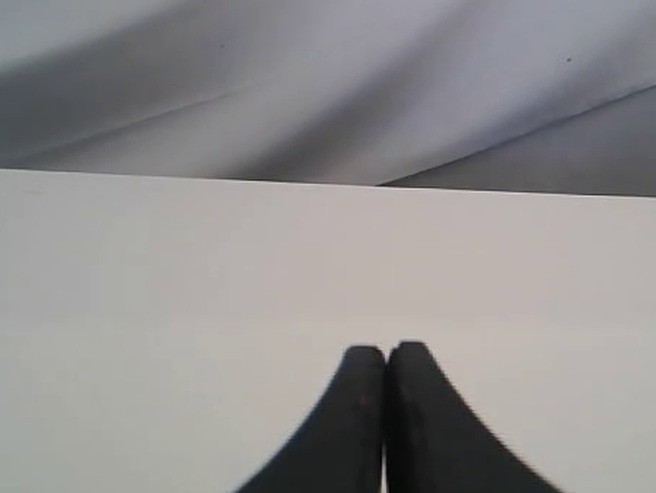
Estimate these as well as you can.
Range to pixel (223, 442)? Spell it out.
three hundred ninety-nine millimetres
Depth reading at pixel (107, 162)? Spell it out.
one thousand seven millimetres
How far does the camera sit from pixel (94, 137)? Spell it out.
nine hundred ninety-three millimetres
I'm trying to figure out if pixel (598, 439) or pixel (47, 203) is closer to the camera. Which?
pixel (598, 439)
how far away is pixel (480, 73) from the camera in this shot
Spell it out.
eight hundred ninety millimetres
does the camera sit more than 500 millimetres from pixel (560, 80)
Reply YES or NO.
YES
